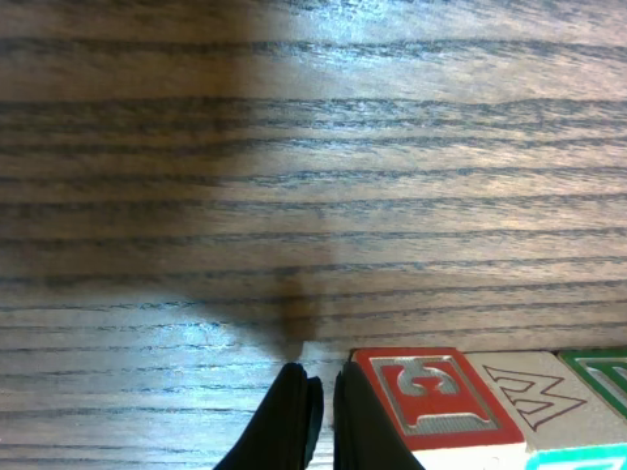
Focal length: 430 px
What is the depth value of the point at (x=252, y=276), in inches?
3.6 in
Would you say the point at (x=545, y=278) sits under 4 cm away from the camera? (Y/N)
N
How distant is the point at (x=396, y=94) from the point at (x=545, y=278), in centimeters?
6.3 cm
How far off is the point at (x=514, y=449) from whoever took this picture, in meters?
0.085 m
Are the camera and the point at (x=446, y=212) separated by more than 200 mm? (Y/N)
N
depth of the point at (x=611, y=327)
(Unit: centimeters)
12.0 cm
